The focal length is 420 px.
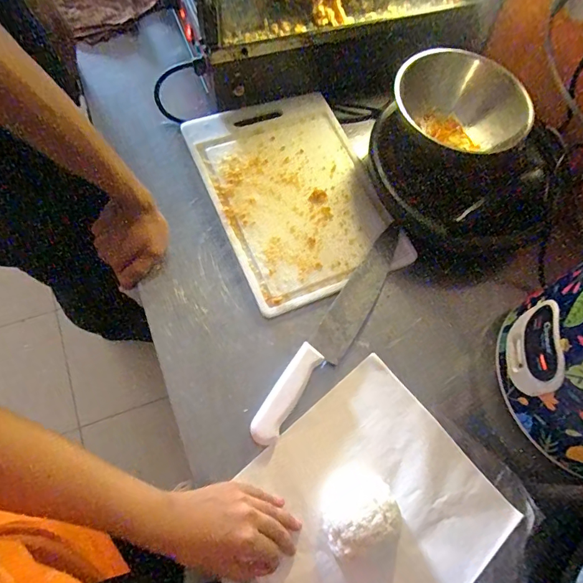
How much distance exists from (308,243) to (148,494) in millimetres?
365

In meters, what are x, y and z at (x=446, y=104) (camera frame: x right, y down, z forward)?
(0.234, -0.282, 0.633)

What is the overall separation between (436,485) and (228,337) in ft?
1.008

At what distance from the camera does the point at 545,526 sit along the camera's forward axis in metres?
0.462

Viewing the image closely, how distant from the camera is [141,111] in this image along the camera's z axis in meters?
0.683

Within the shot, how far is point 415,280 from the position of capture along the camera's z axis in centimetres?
60.0

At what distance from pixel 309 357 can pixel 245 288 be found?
12.8cm

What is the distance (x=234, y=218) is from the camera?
23.55 inches

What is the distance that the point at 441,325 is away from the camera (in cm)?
58.6

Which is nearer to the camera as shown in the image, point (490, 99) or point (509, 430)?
point (509, 430)

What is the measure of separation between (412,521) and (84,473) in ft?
1.141

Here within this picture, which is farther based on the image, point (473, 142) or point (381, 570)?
point (473, 142)

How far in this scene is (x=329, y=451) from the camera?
0.498 metres

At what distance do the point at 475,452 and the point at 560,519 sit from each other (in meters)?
0.104

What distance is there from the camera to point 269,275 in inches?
22.62

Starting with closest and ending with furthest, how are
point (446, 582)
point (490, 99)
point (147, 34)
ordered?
1. point (446, 582)
2. point (490, 99)
3. point (147, 34)

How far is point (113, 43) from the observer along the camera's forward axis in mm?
719

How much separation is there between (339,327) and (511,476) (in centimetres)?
26.9

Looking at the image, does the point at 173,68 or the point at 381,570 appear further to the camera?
the point at 173,68

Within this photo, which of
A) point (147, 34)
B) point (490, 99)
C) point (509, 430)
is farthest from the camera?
point (147, 34)

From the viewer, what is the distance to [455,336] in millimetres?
581

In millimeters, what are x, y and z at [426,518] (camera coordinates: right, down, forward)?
(153, 257, 475)

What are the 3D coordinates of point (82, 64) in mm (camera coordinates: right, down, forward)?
(-342, -372, 687)
